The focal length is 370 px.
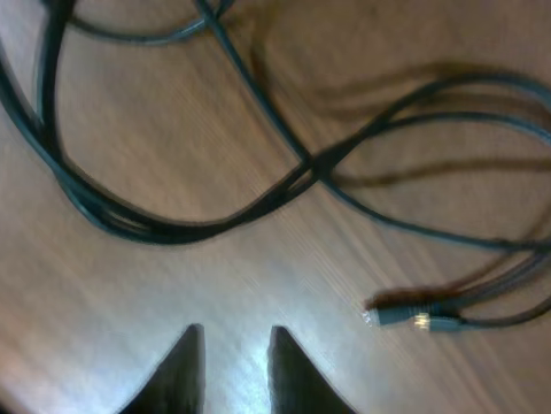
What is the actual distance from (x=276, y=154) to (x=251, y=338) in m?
0.134

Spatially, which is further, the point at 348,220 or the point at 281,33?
the point at 348,220

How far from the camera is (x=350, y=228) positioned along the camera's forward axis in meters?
0.242

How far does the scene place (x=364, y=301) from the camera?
0.847ft

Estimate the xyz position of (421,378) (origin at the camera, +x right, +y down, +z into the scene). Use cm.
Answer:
(10.4, 12.3, 27.7)

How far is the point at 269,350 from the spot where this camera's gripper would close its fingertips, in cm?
19.1

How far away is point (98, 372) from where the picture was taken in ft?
0.925

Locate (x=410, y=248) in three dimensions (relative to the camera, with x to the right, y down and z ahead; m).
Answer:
(0.085, 0.027, 0.246)

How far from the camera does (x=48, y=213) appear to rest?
0.789ft

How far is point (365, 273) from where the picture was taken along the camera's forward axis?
252mm

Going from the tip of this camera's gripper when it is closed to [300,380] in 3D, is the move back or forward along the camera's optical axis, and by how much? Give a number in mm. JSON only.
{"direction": "back", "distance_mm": 28}

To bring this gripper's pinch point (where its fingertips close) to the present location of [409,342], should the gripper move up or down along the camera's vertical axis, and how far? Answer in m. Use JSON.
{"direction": "down", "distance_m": 0.059}

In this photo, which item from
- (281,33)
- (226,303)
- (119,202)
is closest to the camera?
(281,33)

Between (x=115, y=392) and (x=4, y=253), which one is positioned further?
(x=115, y=392)

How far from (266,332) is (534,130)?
206mm

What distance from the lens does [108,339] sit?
272mm

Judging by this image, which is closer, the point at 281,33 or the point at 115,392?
the point at 281,33

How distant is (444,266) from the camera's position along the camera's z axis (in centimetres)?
25.0

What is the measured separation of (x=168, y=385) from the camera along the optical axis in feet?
0.201

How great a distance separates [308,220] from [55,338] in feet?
0.707

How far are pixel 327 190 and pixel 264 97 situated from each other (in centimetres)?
6.8

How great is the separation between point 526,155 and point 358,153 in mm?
95

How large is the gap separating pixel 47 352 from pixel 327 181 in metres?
0.253

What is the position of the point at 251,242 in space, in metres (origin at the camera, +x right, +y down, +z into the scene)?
(-0.016, 0.023, 0.246)

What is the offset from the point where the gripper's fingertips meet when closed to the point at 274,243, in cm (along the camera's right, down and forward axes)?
(0.9, -1.1, 15.1)

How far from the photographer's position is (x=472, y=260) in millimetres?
249

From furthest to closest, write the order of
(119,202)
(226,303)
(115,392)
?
1. (115,392)
2. (226,303)
3. (119,202)
